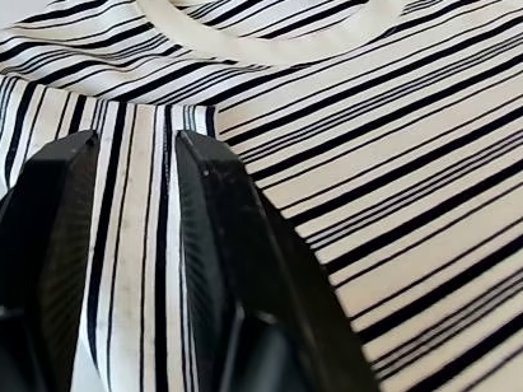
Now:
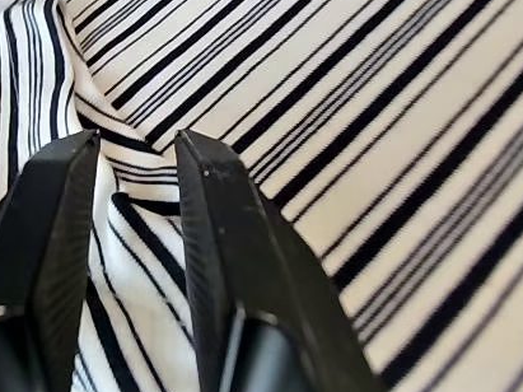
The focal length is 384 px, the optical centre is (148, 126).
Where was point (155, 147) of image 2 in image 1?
hidden
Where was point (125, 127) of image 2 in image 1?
hidden
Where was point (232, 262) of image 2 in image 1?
on the gripper
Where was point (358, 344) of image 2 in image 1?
on the gripper
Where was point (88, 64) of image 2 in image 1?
hidden
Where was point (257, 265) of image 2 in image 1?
on the gripper
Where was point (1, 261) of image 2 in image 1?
on the gripper
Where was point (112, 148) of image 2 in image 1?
hidden
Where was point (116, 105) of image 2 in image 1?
hidden
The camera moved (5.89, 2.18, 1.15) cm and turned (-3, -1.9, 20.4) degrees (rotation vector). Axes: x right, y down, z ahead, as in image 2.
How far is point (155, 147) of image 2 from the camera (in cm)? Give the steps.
In image 1: hidden, so can't triangulate
Depth ≈ 12.8 cm
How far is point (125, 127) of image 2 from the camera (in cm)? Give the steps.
In image 1: hidden, so can't triangulate
Depth ≈ 13.1 cm
